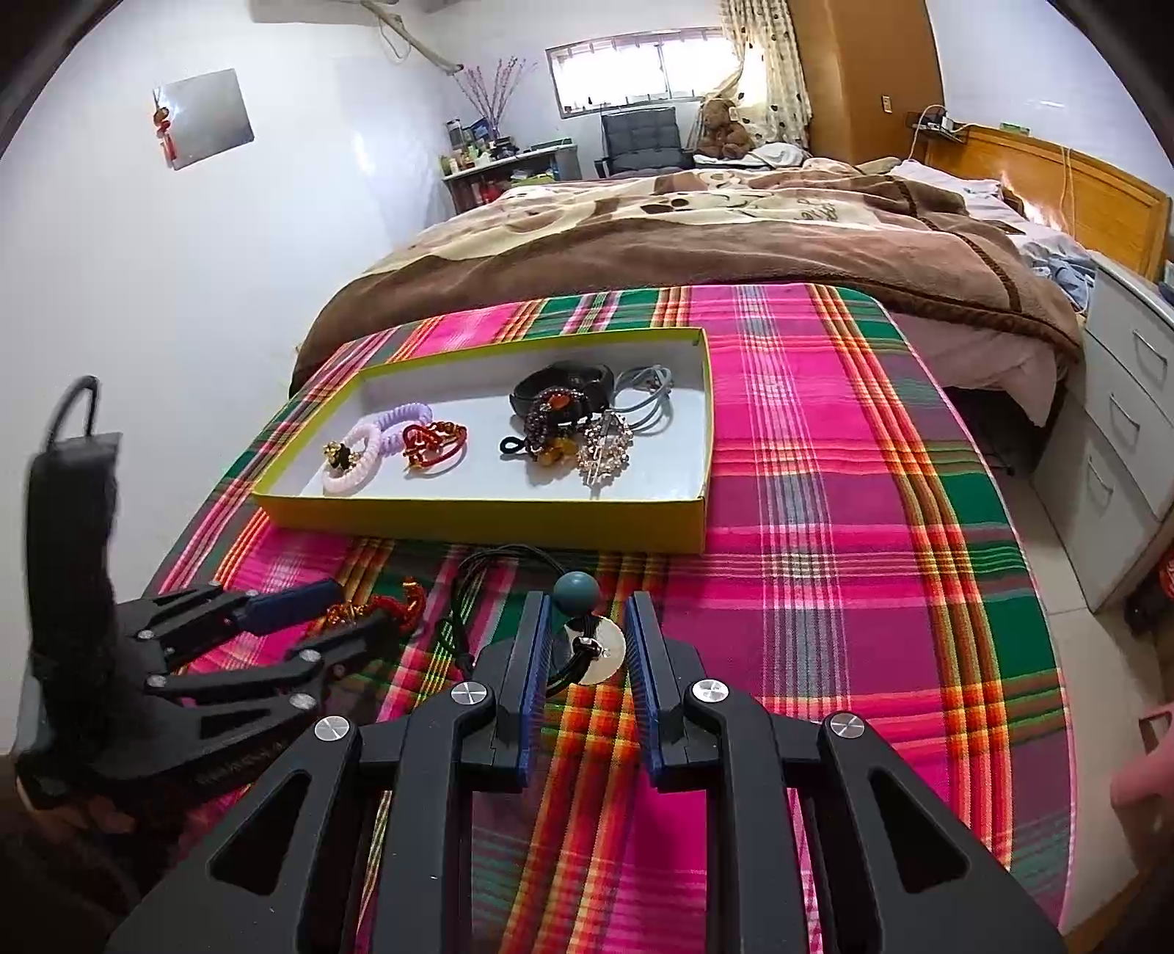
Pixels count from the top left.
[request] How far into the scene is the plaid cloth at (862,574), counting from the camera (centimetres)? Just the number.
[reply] 16.0
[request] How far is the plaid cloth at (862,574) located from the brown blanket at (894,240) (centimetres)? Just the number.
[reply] 81.4
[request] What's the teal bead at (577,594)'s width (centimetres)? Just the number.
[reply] 1.3
